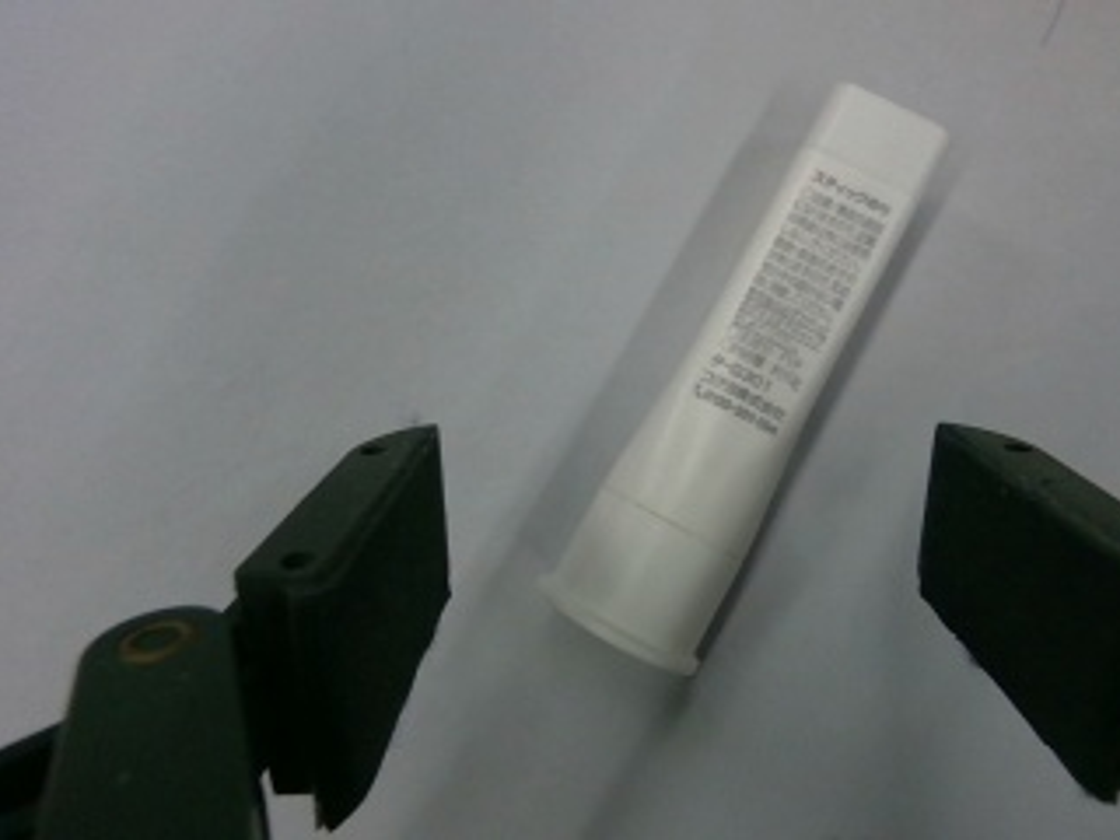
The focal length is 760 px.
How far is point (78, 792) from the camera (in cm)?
4.8
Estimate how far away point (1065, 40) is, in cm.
13.0
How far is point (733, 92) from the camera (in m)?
0.133
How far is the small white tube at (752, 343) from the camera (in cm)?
10.8
